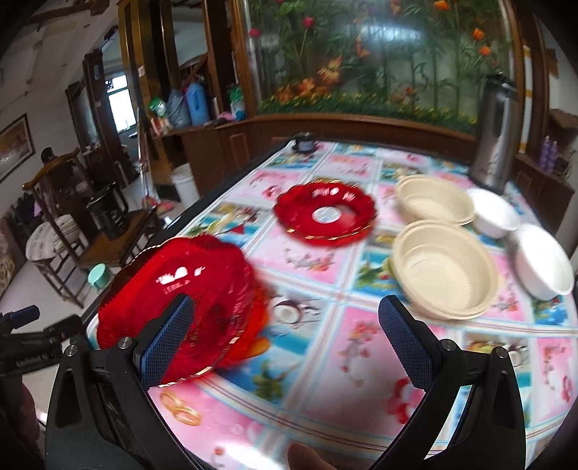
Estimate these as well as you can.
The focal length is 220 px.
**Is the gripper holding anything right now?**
No, the gripper's jaws are open and hold nothing.

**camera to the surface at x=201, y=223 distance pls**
About 0.384 metres from the camera.

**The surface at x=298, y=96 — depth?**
1.199 metres, roughly.

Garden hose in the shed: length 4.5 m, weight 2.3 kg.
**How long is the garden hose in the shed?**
The garden hose is 4.5 m long.

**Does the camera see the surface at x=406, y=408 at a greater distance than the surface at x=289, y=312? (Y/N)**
N

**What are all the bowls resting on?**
They are resting on a table covered with a colourful patterned tablecloth.

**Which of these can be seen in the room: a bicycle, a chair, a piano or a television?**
Chair

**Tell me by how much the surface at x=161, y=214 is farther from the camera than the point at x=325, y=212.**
Close to 1.564 metres.

